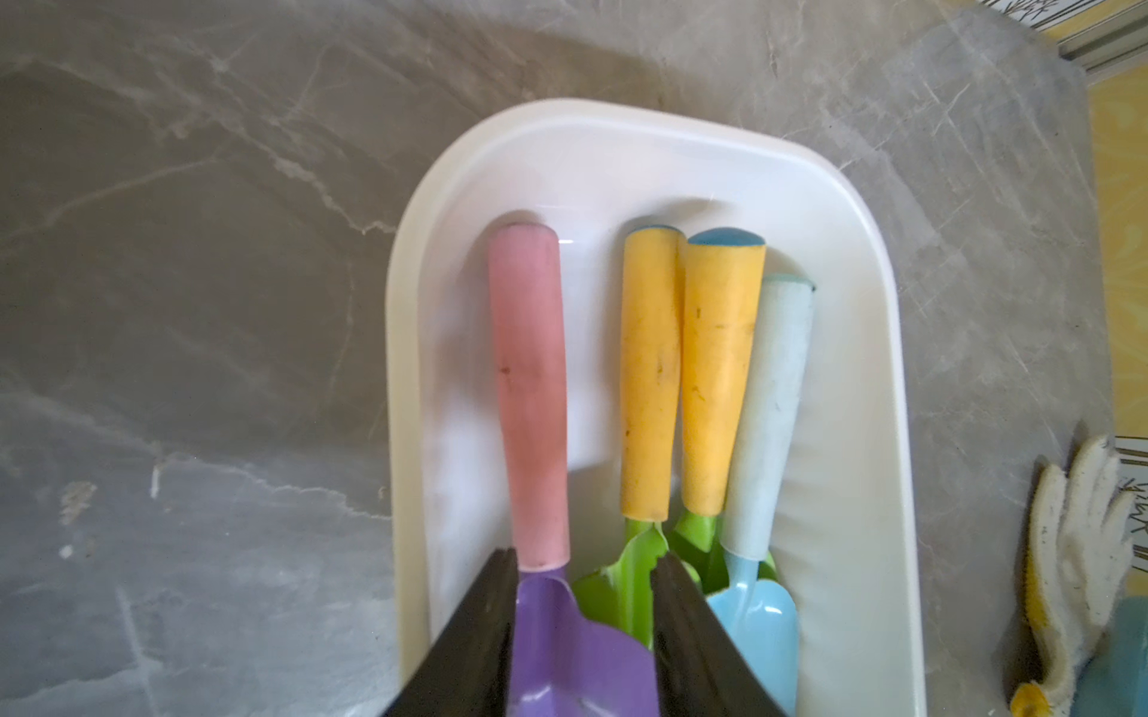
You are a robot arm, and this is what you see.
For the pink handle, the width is 2 cm.
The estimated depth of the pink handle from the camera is 13 cm.
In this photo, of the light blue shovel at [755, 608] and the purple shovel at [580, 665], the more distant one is the light blue shovel.
